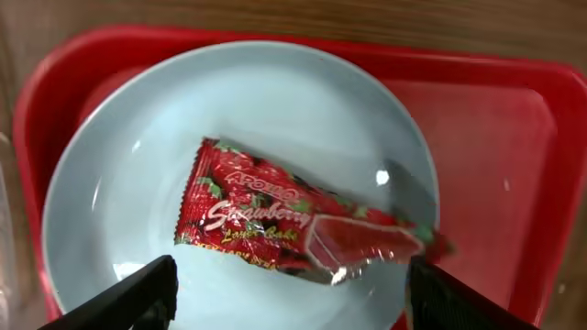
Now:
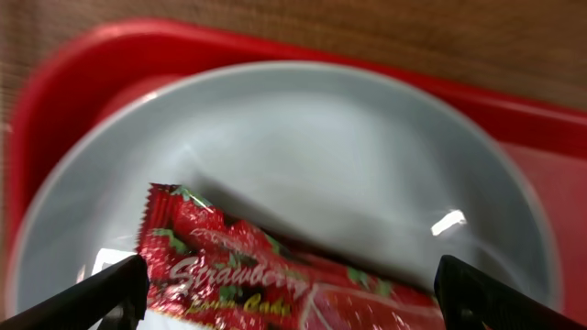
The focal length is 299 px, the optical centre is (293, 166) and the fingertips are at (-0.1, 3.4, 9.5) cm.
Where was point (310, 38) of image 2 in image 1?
[236, 23]
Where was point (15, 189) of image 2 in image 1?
[28, 185]
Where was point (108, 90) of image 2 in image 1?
[88, 84]
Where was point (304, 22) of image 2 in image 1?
[229, 12]
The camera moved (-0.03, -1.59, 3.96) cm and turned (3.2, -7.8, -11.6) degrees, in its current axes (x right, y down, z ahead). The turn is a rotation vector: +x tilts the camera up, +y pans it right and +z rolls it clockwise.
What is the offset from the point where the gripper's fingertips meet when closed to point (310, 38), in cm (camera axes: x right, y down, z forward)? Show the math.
In image 1: (236, 23)
Lens distortion: small
Corrected for the turn = (236, 23) rotated by (-3.2, 7.8, 11.6) degrees = (305, 40)
Shift in x = 305 - 310 = -5 px, too small to triangulate
Depth ≈ 10.7 cm
Right of the camera = (x - centre x) · depth / focal length = (310 - 293) · 10.7 / 299 = 0.6 cm
Down from the camera = (y - centre y) · depth / focal length = (38 - 166) · 10.7 / 299 = -4.6 cm
Offset = (right, down, depth) - fingertips = (0.6, -4.6, 10.7) - (-0.1, 3.4, 9.5) = (0.7, -8.0, 1.2) cm
Would closing now pinch that exact spot? no
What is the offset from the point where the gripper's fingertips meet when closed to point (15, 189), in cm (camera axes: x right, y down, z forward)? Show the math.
In image 1: (28, 185)
Lens distortion: small
Corrected for the turn = (28, 185) rotated by (-3.2, 7.8, 11.6) degrees = (93, 154)
Shift in x = 93 - 15 = 78 px
Pixels from centre = 93 - 293 = -200 px
Depth = (focal length · move right - pixels from centre · move ahead) / shift = (299 · (-0.03) - (-200) · 3.96) / 78 = (-8.97 - (-792)) / 78 = 783.03 / 78 = 10.0 cm
Right of the camera ≈ -9.5 cm
Down from the camera ≈ 0.8 cm
Offset = (right, down, depth) - fingertips = (-9.5, 0.8, 10.0) - (-0.1, 3.4, 9.5) = (-9.4, -2.6, 0.5) cm
Would closing now pinch that exact spot? no
